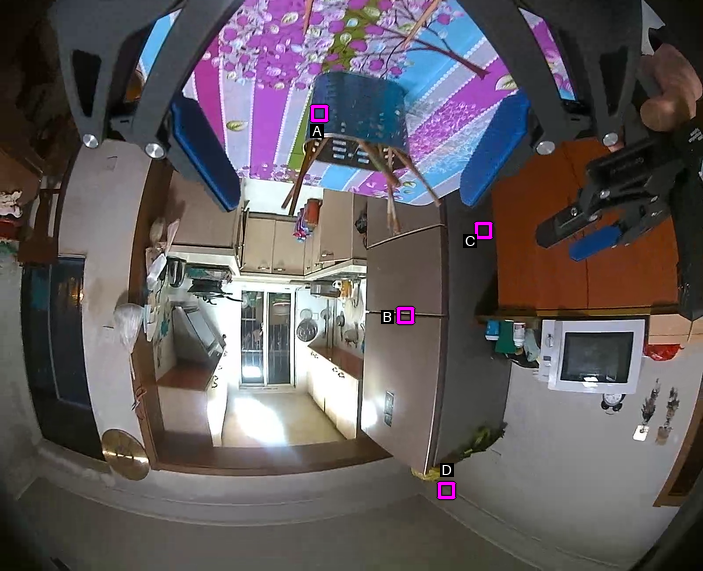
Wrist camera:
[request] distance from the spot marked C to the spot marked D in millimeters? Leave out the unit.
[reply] 1745
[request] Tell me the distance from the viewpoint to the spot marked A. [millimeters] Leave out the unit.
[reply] 306
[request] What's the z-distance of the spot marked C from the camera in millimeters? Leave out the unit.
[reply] 1107
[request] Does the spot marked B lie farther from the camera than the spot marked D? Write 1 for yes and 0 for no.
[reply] 0
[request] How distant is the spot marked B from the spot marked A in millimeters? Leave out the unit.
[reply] 947
